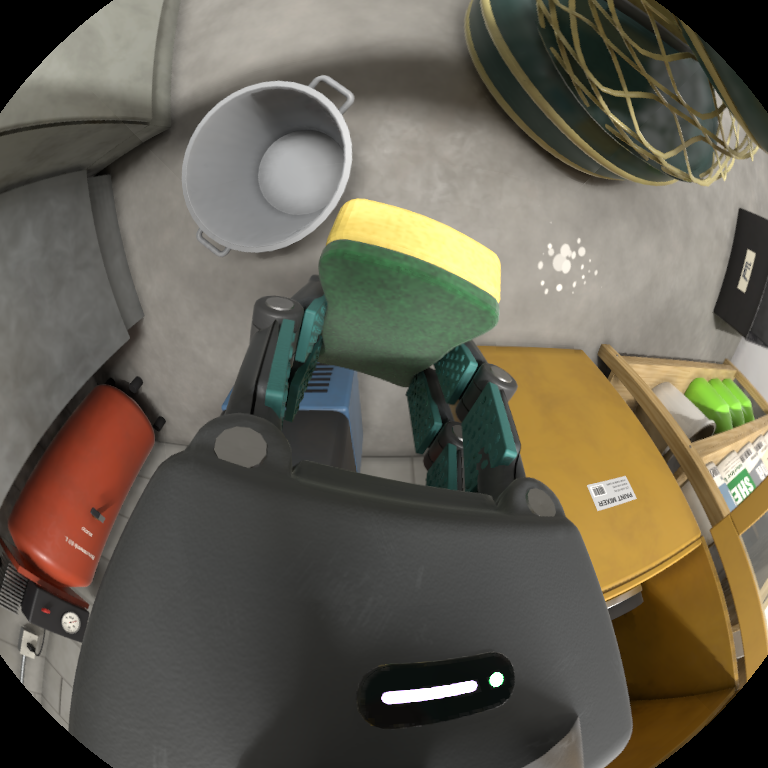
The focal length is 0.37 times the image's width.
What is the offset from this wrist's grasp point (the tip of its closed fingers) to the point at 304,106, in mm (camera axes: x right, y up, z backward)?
(-112, 392, -130)

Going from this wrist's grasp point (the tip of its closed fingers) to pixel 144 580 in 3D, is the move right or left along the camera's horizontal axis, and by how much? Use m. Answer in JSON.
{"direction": "left", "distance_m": 0.020}

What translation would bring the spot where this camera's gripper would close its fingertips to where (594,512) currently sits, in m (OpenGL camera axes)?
(0.323, -0.207, -0.186)

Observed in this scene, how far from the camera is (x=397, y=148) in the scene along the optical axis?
1.350 ft

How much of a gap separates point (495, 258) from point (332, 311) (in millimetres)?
65

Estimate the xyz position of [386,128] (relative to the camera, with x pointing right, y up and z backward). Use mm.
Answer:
(5, 486, -384)

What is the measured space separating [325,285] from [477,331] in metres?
0.055

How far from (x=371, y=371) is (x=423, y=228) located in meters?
0.091

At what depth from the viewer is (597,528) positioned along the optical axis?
11.56 inches

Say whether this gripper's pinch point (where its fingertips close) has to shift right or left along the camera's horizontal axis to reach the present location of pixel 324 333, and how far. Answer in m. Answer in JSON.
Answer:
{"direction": "left", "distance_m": 0.022}

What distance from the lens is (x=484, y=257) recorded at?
3.58 inches

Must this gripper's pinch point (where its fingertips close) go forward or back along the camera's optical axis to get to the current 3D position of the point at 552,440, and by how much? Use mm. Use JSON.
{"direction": "forward", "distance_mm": 306}

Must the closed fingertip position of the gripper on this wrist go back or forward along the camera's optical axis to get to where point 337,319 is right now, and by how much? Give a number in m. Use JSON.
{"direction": "back", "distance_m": 0.020}

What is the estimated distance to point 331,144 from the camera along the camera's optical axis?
15.78 inches

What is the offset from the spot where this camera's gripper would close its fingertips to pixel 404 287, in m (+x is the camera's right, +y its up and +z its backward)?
(0.010, 0.018, 0.044)

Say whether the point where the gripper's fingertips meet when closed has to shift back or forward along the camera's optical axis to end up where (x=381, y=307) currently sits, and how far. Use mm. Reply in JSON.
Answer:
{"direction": "back", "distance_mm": 31}

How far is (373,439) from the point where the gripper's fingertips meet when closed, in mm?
812

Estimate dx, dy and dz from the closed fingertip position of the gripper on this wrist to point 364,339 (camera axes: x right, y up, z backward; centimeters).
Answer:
(-0.5, 0.8, 0.5)

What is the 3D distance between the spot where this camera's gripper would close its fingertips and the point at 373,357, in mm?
13

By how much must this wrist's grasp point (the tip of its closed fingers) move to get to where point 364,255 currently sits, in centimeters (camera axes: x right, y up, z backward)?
(-0.2, 2.5, 5.3)
